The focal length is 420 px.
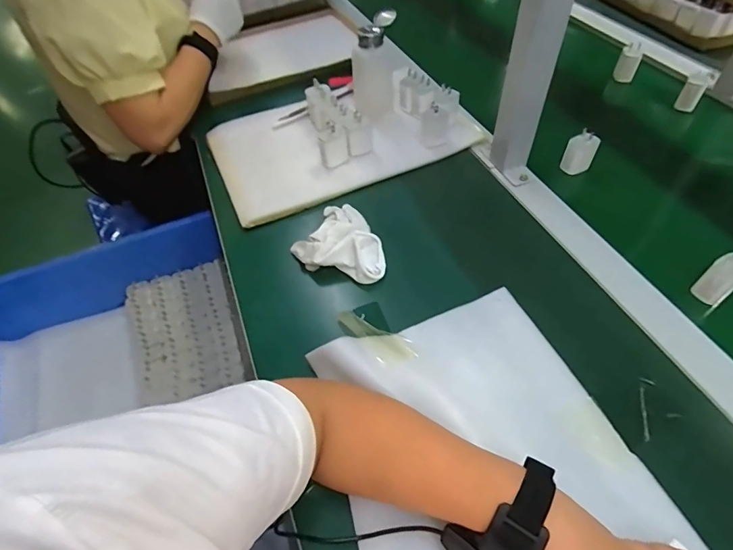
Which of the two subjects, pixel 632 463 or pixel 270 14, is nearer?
pixel 632 463

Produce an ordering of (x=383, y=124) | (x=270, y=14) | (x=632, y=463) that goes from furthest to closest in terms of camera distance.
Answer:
(x=270, y=14)
(x=383, y=124)
(x=632, y=463)

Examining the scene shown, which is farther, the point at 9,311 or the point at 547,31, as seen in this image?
the point at 9,311

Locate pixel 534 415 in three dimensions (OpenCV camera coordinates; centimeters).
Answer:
(15.7, 13.2, 39.1)

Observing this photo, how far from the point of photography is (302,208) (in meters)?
0.60

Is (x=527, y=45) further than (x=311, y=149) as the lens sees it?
No

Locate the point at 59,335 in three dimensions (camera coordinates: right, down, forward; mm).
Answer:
(-571, 113, 777)

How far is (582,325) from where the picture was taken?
0.66 metres

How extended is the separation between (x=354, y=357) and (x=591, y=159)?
47.4 cm

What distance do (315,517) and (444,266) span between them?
0.40 m

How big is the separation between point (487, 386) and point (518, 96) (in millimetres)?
378

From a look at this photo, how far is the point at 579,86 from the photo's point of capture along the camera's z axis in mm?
934

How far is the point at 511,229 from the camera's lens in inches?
25.94

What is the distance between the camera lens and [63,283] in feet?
2.28

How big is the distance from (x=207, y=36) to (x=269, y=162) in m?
0.28

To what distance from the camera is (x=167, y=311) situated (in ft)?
2.45

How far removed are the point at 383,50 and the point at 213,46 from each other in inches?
12.78

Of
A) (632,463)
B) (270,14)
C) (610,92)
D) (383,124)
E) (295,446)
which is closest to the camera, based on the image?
(295,446)

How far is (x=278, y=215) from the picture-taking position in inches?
23.26

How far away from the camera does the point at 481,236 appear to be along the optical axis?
0.66 metres

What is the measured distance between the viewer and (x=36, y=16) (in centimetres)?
55.5

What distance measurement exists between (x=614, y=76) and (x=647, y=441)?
70.4 cm

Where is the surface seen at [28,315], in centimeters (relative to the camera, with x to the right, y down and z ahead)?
(-58.5, 7.1, 72.1)
